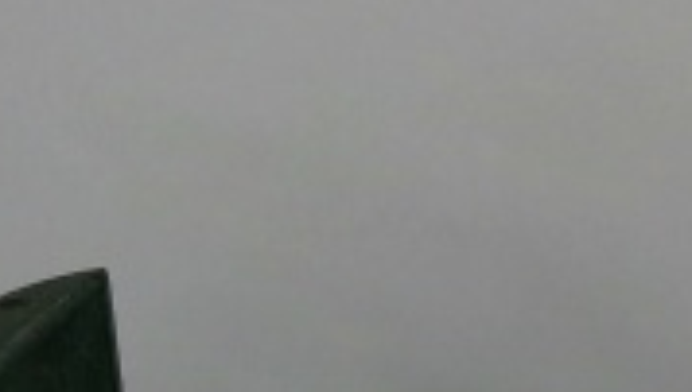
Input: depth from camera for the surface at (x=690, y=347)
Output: ~18.2 centimetres
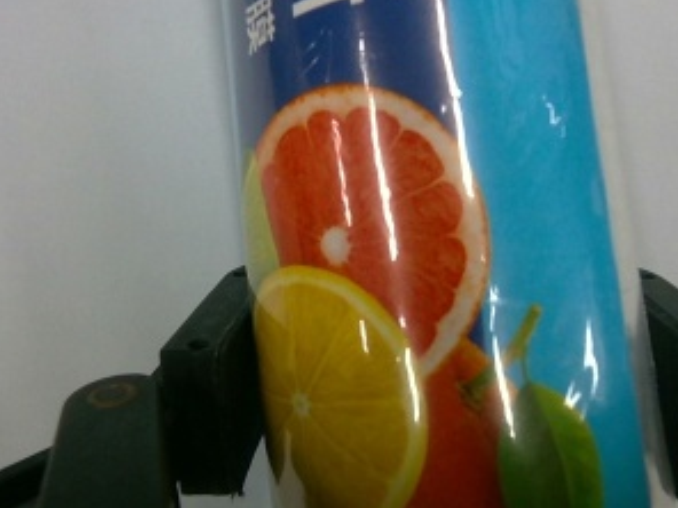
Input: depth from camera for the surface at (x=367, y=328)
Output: ~6.1 centimetres
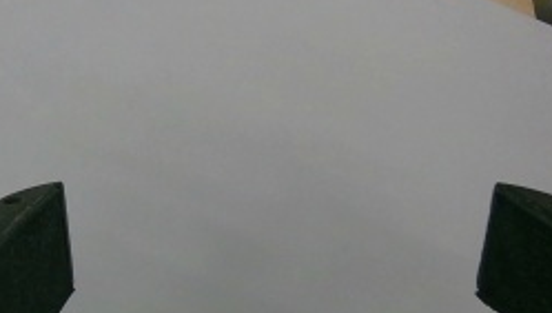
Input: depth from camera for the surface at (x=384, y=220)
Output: ~18.5 centimetres
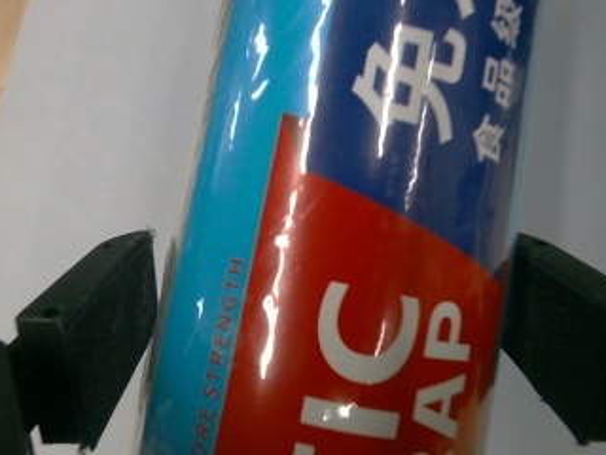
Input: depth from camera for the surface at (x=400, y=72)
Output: ~6.5 centimetres
